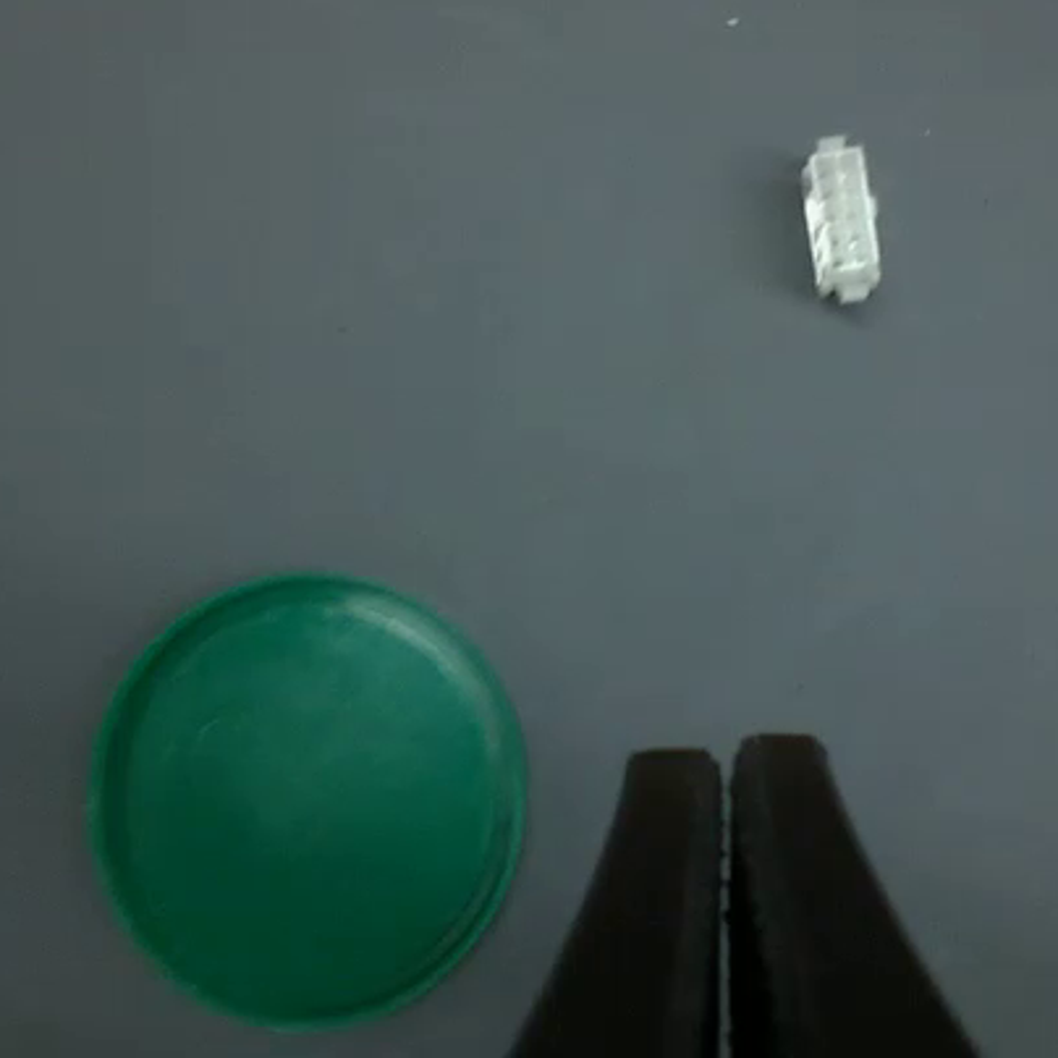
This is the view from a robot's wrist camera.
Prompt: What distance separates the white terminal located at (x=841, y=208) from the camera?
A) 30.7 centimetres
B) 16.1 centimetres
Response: A)

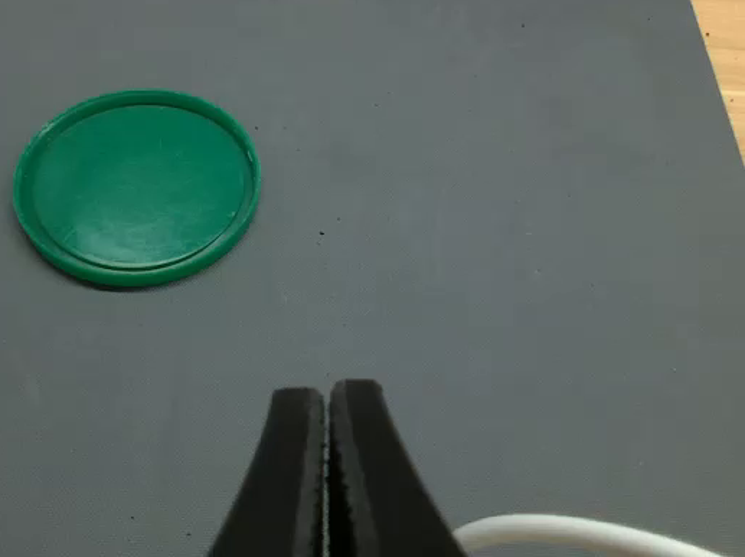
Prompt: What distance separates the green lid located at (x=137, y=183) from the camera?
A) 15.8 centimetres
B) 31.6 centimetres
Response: B)

